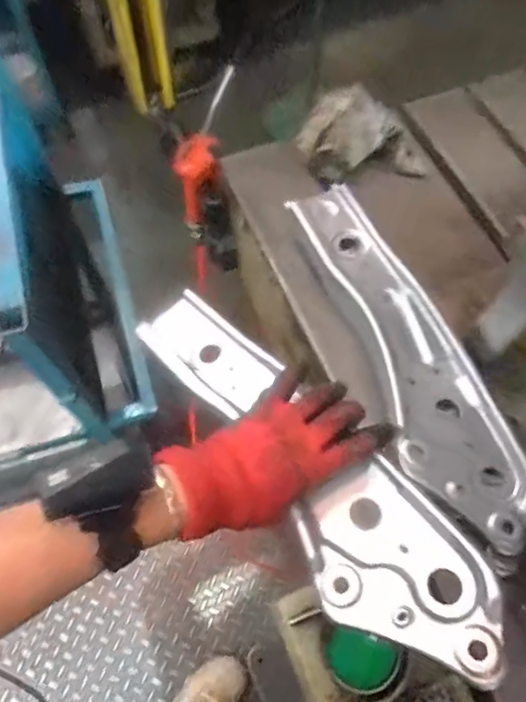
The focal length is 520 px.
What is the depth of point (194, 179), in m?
0.775
